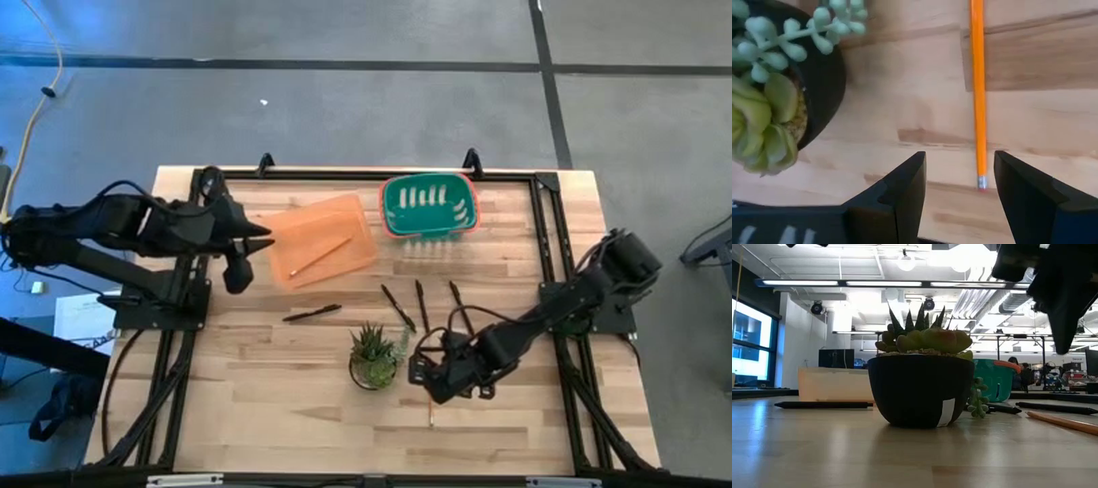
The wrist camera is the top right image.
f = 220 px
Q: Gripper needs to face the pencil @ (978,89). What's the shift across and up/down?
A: right by 1.3 cm, up by 2.5 cm
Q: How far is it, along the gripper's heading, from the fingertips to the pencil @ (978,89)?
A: roughly 4.6 cm
